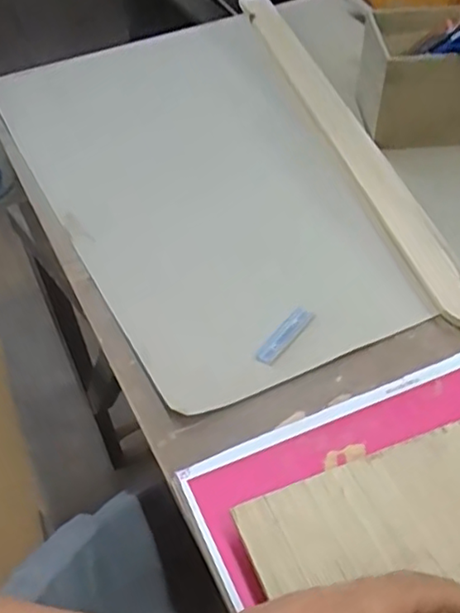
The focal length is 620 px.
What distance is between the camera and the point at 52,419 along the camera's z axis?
137.4 centimetres

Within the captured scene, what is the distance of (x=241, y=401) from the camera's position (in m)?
0.542

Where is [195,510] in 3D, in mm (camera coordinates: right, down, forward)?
(-26, 158, 467)

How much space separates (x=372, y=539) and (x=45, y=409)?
1.096 meters

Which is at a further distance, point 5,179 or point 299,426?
point 5,179

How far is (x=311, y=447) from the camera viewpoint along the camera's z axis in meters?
0.500

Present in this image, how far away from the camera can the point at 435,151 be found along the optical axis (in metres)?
0.808

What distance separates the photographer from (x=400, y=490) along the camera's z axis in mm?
434

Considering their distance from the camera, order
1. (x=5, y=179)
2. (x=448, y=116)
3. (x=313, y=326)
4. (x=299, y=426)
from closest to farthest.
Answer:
(x=299, y=426), (x=313, y=326), (x=448, y=116), (x=5, y=179)

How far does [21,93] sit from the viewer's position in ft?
3.004

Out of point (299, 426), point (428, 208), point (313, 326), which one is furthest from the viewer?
point (428, 208)

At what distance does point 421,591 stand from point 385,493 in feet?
0.480

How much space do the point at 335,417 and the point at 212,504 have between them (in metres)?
0.129

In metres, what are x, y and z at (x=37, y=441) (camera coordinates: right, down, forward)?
(-0.428, 0.302, 1.367)

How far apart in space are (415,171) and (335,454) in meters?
0.468

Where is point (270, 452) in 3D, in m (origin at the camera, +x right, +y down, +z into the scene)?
(0.033, 0.120, 0.498)

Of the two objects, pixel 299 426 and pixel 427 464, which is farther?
pixel 299 426

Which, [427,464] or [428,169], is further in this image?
[428,169]

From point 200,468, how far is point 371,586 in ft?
0.705

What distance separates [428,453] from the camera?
0.452 meters

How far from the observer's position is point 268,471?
1.586 feet

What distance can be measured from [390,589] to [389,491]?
14.9 centimetres

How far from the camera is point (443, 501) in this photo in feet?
1.392
